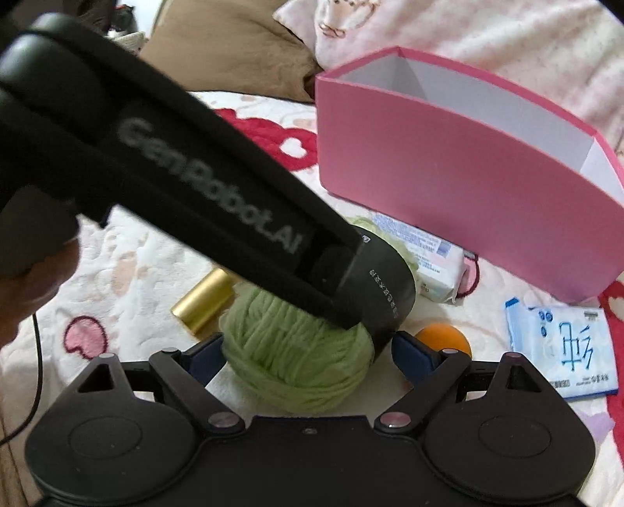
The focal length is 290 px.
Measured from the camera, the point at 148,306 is 175 millimeters away.
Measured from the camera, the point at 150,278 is 189 millimeters away.
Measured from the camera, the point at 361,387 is 148 millimeters away.
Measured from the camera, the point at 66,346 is 147 millimeters away.
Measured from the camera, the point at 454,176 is 188 millimeters away.
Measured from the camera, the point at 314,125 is 331 millimeters away.
